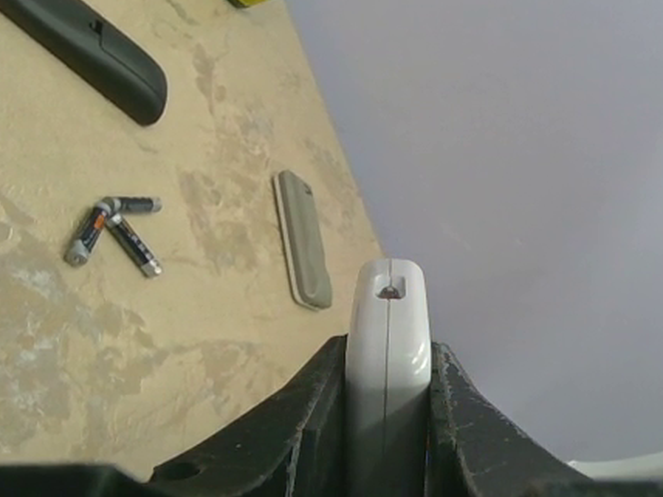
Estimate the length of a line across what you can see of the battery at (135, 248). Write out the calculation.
Real size ~ 4.2 cm
Edge pixels: (110, 217), (157, 275)
Size in the image = sqrt((157 - 110)**2 + (275 - 217)**2) = 75 px
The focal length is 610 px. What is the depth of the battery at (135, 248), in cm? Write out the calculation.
Distance = focal length * real size / size in the image = 610 * 4.2 / 75 = 34.2 cm
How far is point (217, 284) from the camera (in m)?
0.426
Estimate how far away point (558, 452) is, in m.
0.821
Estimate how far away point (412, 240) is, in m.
0.828
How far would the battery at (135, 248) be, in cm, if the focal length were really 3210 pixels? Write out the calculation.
Distance = focal length * real size / size in the image = 3210 * 4.2 / 75 = 179.8 cm
